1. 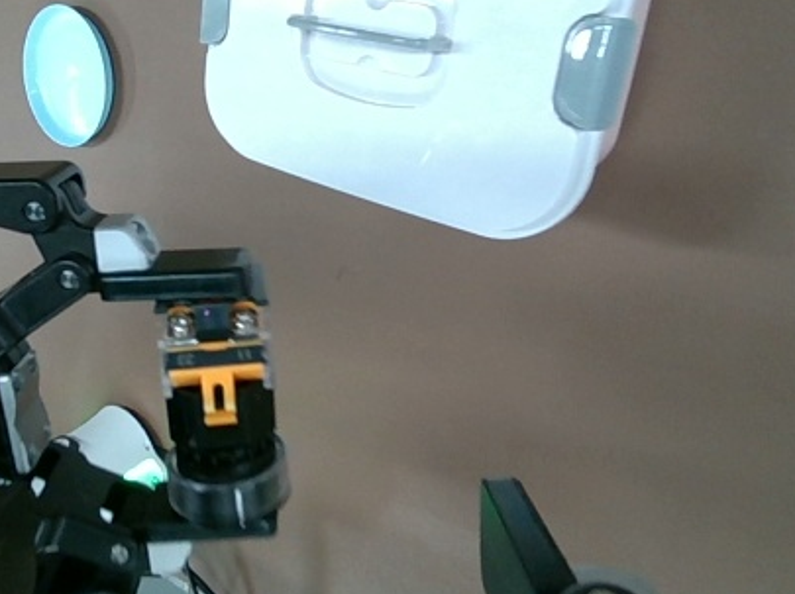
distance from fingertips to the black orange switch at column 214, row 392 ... 0.034 m
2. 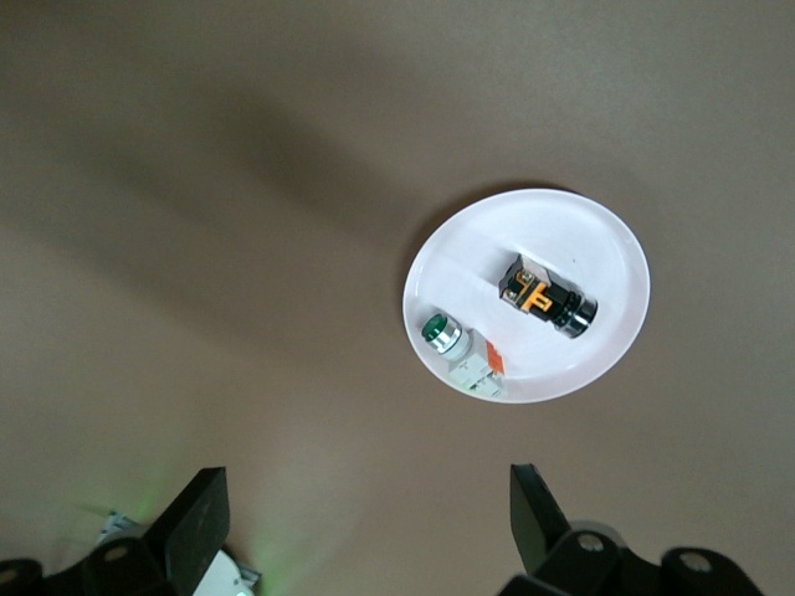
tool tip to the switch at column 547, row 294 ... 0.221 m
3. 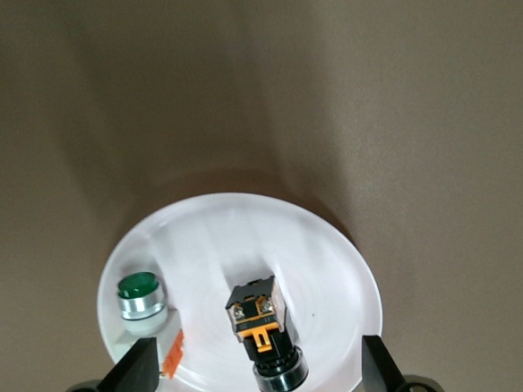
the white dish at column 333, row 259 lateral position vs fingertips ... right by 0.044 m
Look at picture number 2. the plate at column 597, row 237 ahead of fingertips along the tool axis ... 0.198 m
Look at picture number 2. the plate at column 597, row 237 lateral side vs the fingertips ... right
